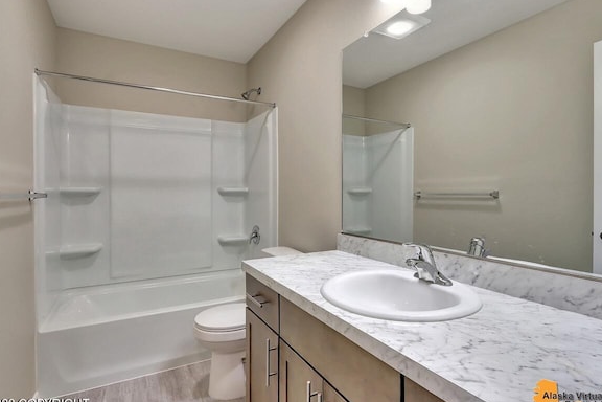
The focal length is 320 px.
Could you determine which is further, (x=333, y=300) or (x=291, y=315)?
(x=291, y=315)

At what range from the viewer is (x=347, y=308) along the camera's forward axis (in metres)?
0.89

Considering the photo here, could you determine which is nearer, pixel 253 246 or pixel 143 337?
pixel 143 337

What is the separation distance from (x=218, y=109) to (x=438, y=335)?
3.00 m

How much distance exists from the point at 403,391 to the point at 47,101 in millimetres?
2631

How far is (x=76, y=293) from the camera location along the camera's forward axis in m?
2.59

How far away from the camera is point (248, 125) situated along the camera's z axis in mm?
3231

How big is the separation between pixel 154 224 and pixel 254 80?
165 centimetres

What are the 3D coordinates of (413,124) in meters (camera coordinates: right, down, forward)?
(0.51, -0.35, 1.43)

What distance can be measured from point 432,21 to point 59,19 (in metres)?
2.72

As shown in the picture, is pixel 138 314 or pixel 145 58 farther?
pixel 145 58

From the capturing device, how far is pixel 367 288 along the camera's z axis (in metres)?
1.24

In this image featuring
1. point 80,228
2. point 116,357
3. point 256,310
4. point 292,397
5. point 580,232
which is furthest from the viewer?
point 80,228

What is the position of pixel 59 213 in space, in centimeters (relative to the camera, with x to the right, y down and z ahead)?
(-186, 9, 252)

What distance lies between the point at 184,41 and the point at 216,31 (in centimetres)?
37

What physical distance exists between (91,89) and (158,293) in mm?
1816

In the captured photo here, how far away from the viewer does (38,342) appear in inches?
74.4

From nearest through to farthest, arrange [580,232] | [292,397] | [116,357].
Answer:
1. [580,232]
2. [292,397]
3. [116,357]

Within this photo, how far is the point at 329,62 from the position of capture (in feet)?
6.34

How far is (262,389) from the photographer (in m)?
1.38

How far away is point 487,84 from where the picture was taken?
1.13 metres

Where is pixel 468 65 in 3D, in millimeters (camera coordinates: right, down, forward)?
(641, -517, 1199)

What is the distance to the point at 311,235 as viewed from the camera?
2.15 meters
